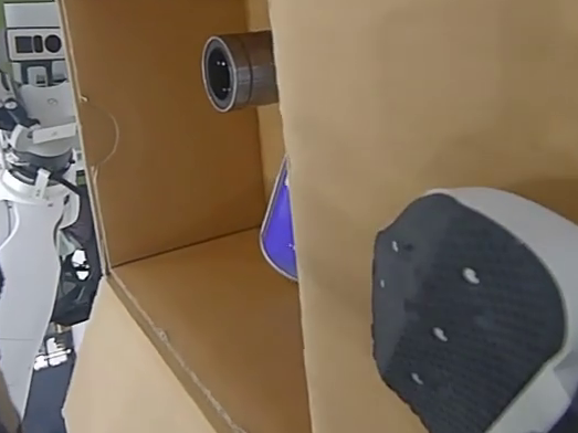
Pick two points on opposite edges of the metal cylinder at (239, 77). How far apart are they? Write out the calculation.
Physical size ≈ 4.6 cm
Edges: (235, 34), (242, 107)
Apparent size = √((242 − 235)² + (107 − 34)²) = 73 px
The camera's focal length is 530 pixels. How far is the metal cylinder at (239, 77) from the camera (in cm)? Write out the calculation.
Depth = focal length × physical size ÷ apparent size = 530 × 4.6 ÷ 73 = 33.4 cm
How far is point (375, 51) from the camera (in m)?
0.108
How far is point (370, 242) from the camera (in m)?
0.120
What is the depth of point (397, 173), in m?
0.111
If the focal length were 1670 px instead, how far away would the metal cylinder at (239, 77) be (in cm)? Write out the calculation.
Depth = focal length × physical size ÷ apparent size = 1670 × 4.6 ÷ 73 = 105.2 cm
